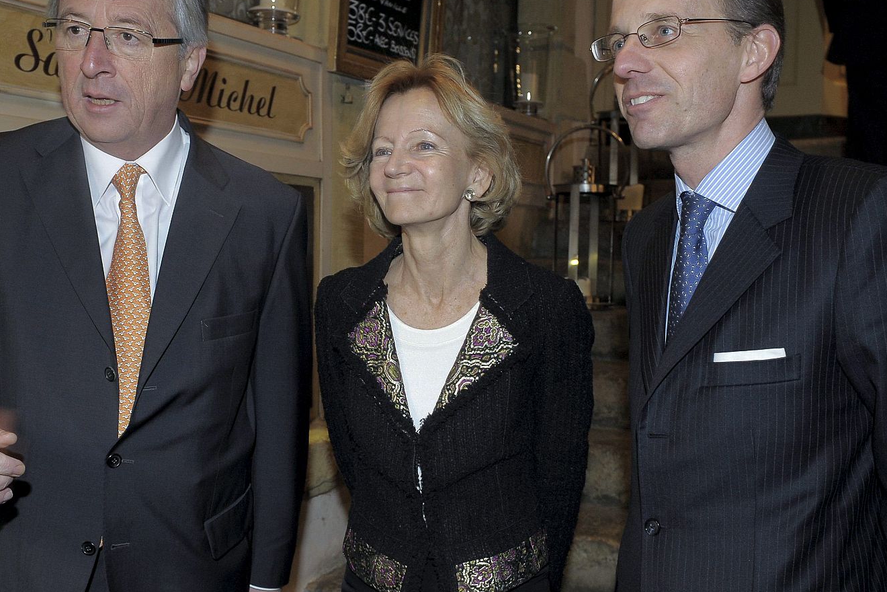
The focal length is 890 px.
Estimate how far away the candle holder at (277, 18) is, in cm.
337.7
